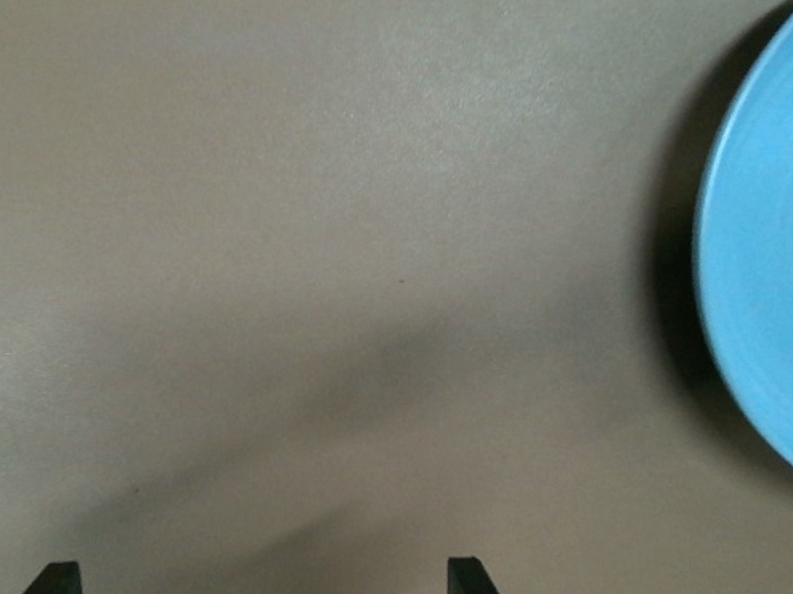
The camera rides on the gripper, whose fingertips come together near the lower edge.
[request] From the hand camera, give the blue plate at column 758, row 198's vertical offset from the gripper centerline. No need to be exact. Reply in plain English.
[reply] Target offset 10 centimeters up.
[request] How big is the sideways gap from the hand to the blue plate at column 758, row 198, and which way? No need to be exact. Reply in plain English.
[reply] Something like 17 centimeters right.
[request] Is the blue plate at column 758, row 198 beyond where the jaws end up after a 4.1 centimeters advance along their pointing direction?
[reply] yes
